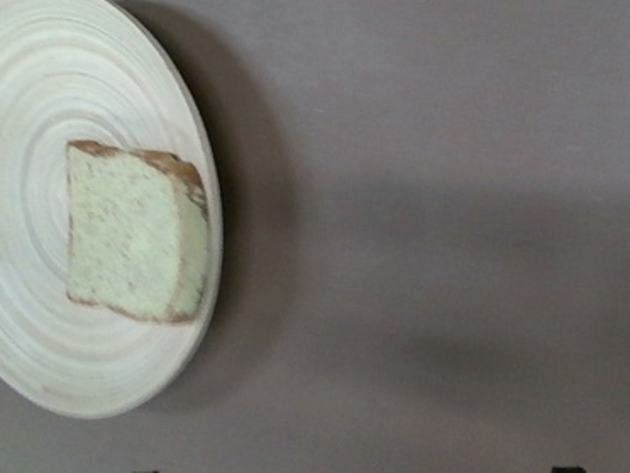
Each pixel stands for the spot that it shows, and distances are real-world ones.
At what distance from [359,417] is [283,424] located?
0.200 ft

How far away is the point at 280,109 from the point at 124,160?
0.344ft

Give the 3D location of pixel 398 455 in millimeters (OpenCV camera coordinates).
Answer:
(52, 136, 404)

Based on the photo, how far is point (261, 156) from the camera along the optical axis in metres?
0.432

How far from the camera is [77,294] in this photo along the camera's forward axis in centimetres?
48.6

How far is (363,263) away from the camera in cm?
40.1

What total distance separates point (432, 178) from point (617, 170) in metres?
0.101

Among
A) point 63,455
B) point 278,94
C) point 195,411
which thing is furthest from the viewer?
point 63,455

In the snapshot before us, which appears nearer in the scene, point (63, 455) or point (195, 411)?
point (195, 411)

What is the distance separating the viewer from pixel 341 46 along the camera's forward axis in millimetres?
390

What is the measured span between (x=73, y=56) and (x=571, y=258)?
14.04 inches

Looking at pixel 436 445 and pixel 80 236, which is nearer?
pixel 436 445

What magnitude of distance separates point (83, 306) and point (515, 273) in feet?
0.994

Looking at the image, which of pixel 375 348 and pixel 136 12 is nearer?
pixel 375 348

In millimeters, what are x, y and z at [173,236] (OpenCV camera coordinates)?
(-82, 0, 402)

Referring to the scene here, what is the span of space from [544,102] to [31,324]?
414 millimetres

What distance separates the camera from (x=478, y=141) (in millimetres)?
353

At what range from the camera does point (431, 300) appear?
38.0 centimetres

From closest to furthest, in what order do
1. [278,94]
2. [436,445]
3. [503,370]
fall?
[503,370]
[436,445]
[278,94]

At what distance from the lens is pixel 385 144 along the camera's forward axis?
383mm

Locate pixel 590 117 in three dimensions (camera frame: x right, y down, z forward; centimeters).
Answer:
(14.0, -6.1, 31.9)

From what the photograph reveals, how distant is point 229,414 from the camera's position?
474mm

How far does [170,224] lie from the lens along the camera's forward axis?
1.328ft
